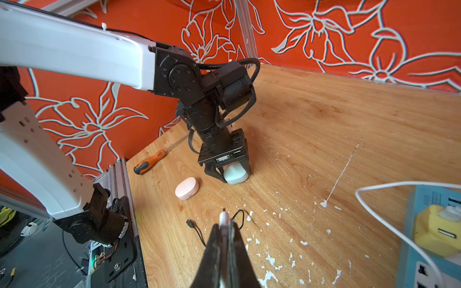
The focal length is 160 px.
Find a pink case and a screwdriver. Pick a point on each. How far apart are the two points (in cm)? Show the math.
Pink case: at (187, 188), depth ≈ 40.6 cm
Screwdriver: at (150, 162), depth ≈ 54.1 cm
Gap across the image ≈ 16.2 cm
Depth gap = 54.1 - 40.6 = 13.5 cm
Straight-line distance = √(gap across the image² + depth gap²) = √(16.2² + 13.5²) = 21.1 cm
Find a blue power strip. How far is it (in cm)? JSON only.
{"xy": [409, 261], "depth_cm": 20.1}
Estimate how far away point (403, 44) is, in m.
0.39
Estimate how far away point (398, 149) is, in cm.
31.5
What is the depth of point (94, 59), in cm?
19.8
